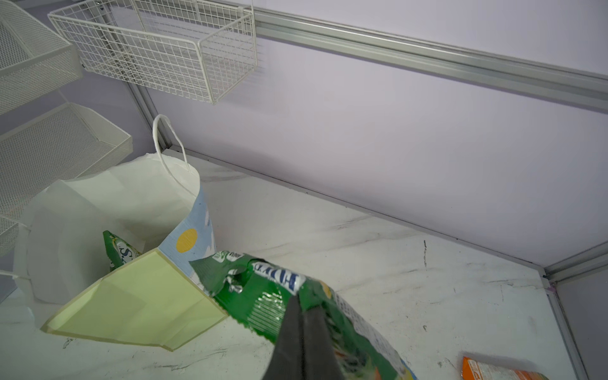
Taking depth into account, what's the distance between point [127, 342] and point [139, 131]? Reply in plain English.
Approximately 57.8 cm.
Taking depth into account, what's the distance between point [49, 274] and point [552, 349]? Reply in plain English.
Approximately 85.7 cm.
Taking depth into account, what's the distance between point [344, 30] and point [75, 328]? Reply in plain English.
Approximately 48.5 cm.
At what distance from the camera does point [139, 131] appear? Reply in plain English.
Around 66.1 cm.
